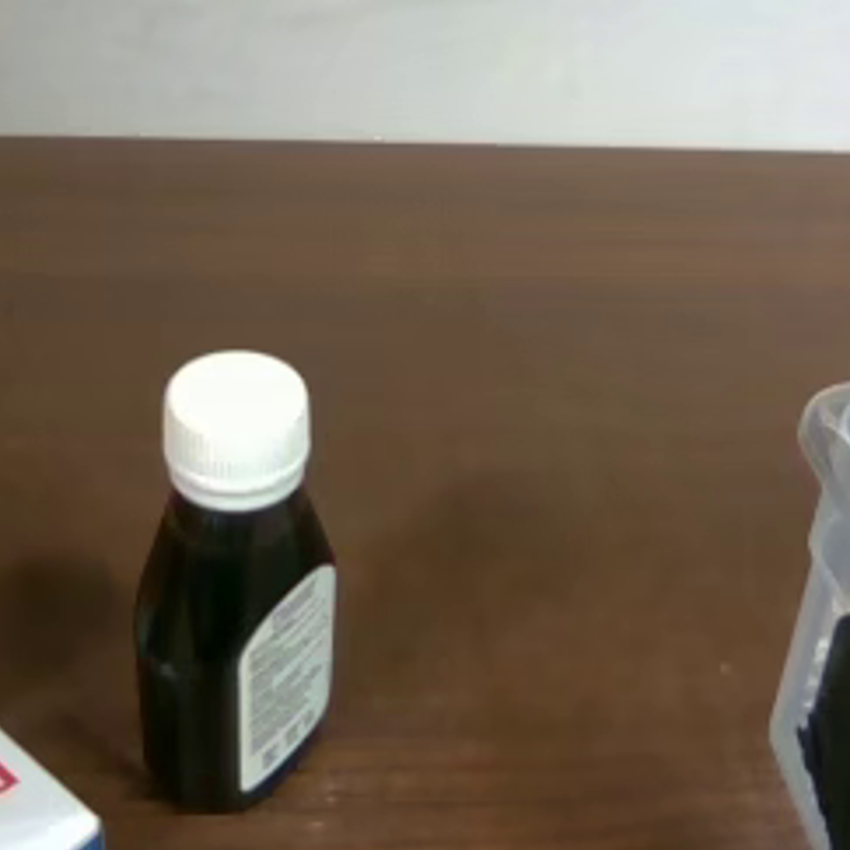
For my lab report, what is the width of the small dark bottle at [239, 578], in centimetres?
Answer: 4.4cm.
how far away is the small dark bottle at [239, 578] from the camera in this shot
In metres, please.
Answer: 0.236m.
